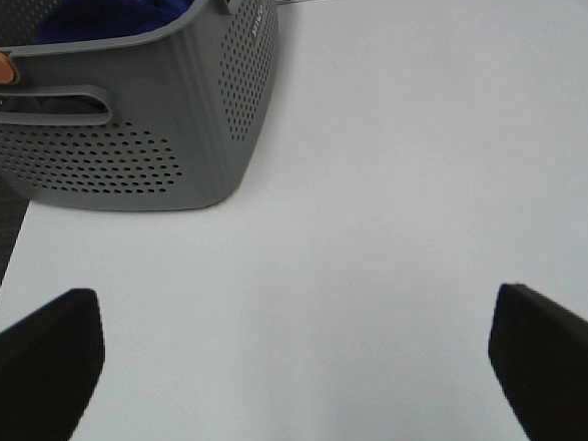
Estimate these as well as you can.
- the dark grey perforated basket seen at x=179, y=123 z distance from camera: 37.3 centimetres.
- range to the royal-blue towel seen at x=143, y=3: 47.3 centimetres.
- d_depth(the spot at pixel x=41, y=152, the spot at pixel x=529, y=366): 29.9 centimetres.
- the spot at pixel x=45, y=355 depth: 9.6 centimetres.
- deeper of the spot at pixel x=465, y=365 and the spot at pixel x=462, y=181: The spot at pixel x=462, y=181.
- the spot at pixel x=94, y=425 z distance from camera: 35.7 centimetres.
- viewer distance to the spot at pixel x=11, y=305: 42.4 centimetres.
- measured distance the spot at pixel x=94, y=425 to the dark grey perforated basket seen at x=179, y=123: 22.2 centimetres.
